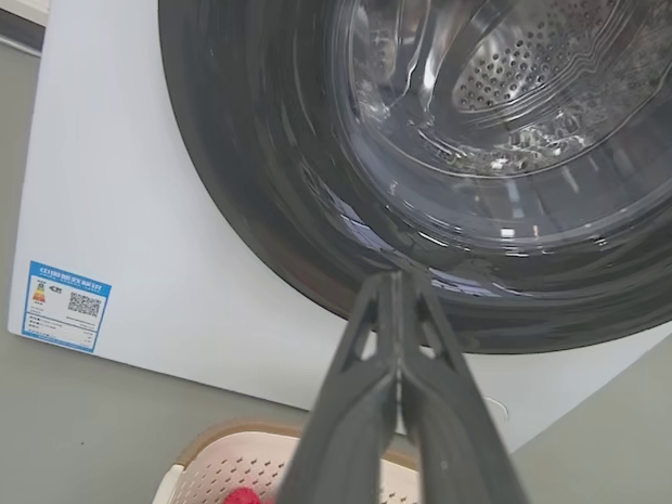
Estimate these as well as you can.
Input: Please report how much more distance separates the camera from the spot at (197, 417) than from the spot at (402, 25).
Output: 23.3 centimetres.
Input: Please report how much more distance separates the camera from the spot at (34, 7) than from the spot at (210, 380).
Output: 36.6 centimetres.
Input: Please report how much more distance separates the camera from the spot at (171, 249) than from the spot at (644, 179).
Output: 6.2 centimetres.
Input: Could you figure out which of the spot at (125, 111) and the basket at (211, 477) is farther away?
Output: The basket at (211, 477).
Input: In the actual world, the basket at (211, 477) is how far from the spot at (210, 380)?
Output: 14.1 centimetres.
